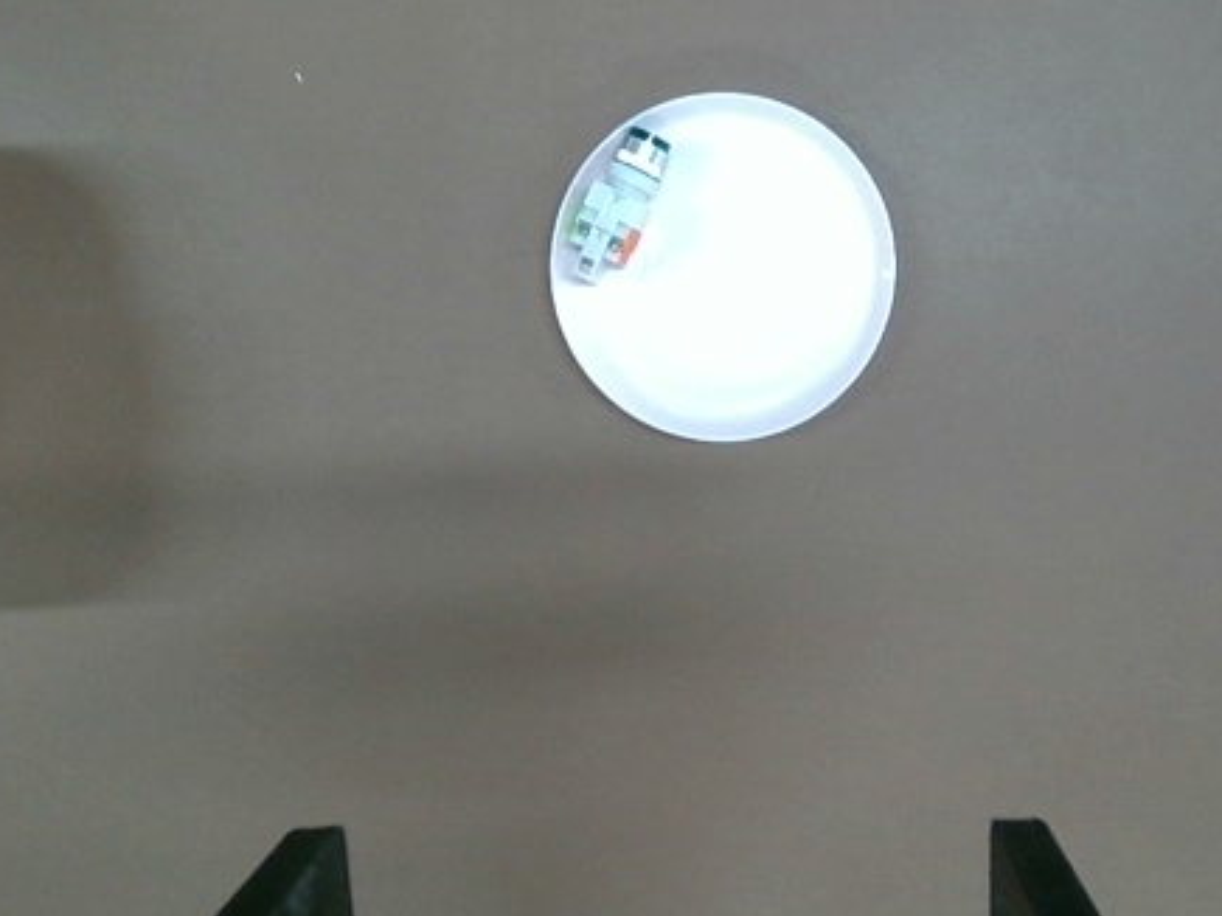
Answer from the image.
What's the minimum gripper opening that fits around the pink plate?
18.7 cm

